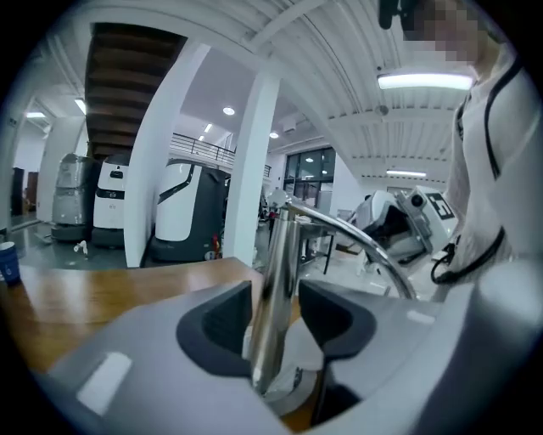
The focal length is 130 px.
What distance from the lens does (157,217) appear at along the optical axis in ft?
3.231

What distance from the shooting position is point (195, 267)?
15.55 inches

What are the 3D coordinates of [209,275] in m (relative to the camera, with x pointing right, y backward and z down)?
(-0.201, -0.361, 0.185)

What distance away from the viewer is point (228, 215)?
1.125m

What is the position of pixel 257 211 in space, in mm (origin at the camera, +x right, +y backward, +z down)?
(-141, -1118, -48)

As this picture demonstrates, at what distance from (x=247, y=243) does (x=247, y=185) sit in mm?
494

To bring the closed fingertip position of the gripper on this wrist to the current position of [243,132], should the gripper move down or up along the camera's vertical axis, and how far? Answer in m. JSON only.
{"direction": "up", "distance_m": 0.866}

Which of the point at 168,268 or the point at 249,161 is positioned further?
the point at 249,161

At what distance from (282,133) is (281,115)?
1209 millimetres

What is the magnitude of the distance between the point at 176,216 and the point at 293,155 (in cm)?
670.7

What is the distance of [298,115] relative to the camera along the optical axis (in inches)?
159.46

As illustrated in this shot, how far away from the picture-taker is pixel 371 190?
3.829 meters

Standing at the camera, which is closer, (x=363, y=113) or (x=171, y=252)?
(x=171, y=252)

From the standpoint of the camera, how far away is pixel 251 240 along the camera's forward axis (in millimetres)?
1116

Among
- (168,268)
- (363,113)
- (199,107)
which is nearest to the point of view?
(168,268)

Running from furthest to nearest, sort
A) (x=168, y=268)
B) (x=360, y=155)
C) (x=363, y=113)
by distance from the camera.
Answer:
1. (x=360, y=155)
2. (x=363, y=113)
3. (x=168, y=268)

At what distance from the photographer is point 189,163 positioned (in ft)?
3.456

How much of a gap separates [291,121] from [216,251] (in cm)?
556.7

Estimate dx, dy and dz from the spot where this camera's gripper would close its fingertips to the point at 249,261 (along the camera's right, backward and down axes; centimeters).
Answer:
(-22.6, -102.4, 35.1)

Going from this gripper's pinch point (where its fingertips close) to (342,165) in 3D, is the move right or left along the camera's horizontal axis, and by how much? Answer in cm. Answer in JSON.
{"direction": "right", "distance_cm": 271.8}

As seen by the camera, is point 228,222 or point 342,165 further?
point 342,165

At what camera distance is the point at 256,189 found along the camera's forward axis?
1083mm

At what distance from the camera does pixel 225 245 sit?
1148 mm

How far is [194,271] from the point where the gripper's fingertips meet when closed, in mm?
393

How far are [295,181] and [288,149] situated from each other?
1.779 m

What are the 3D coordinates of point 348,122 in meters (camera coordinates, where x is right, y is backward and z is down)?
(1.310, -1.757, -1.662)

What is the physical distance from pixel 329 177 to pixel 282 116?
324.6 cm
